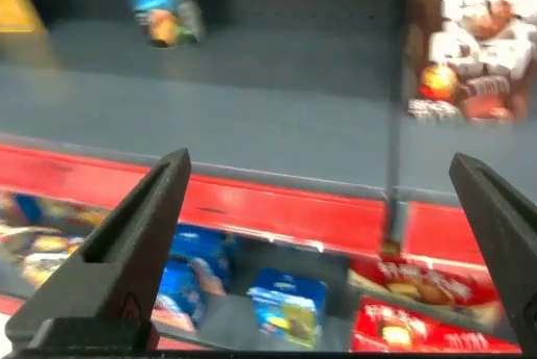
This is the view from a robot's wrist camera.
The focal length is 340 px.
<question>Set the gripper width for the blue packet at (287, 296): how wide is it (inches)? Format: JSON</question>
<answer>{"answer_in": 4.2}</answer>
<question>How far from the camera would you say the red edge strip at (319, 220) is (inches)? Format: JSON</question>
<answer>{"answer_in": 9.7}</answer>
